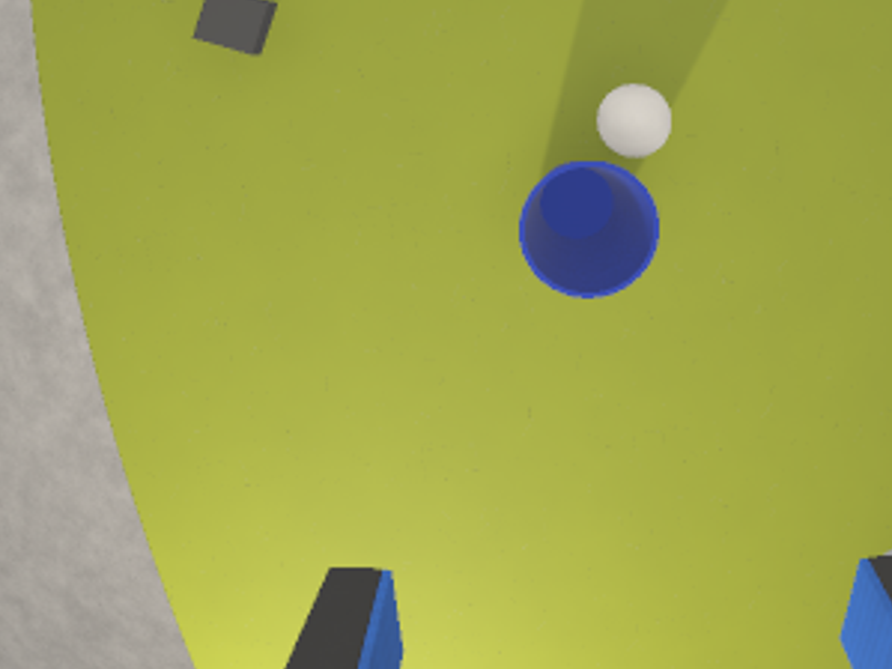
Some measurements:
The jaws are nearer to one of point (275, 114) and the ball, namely the ball.
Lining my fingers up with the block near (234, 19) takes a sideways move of 0.192 metres to the left.
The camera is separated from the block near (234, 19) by 0.407 metres.
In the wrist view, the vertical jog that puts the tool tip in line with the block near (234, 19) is 0.117 metres up.
